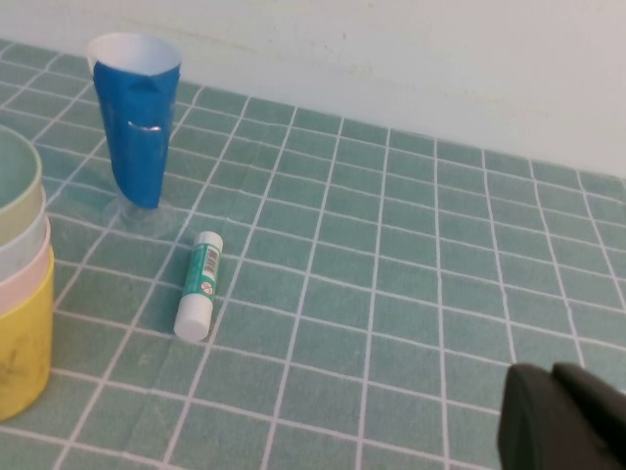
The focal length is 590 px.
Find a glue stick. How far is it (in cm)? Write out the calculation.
Location: (192, 325)
Edges: (185, 284), (216, 289)
Apparent size = √((216 − 185)² + (289 − 284)²) = 31 px
Real size ≈ 2.0 cm
Depth = focal length × real size ÷ apparent size = 590 × 2.0 ÷ 31 = 38.1 cm
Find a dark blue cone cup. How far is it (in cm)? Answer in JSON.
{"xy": [151, 68], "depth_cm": 37.4}
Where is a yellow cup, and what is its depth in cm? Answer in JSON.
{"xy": [26, 323], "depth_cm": 26.3}
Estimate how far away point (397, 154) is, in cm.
58.5
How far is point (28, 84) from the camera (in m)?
0.562
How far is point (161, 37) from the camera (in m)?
0.602
